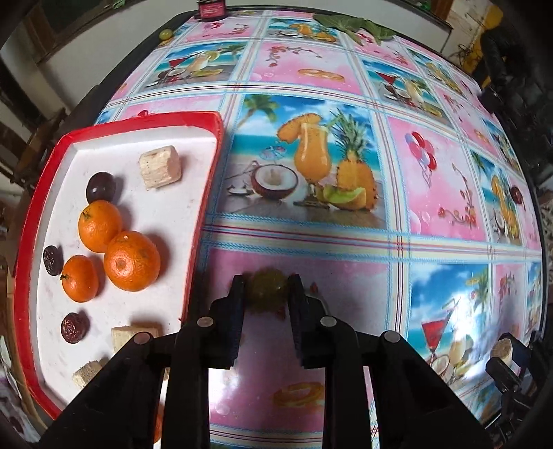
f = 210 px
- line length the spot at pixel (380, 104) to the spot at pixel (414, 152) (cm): 7
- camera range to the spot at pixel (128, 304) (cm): 12
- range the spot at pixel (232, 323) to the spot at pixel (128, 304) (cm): 9
